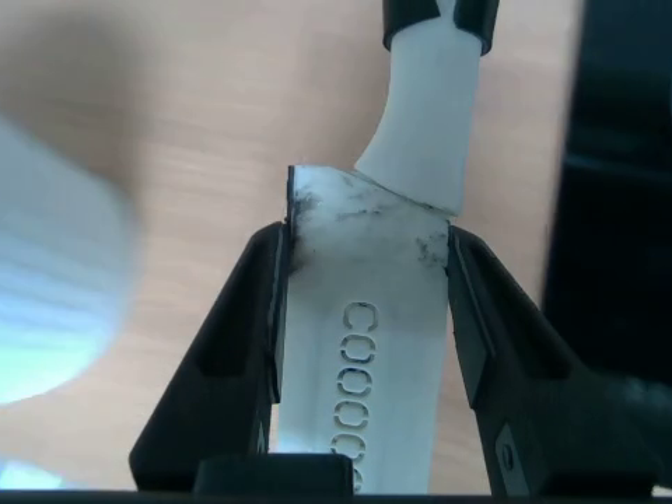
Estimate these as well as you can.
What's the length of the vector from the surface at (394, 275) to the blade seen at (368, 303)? 1.1 cm
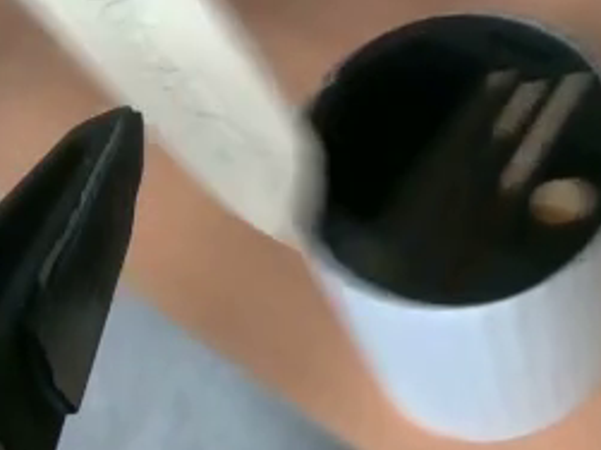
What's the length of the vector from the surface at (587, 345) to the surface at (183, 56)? 25.2 cm
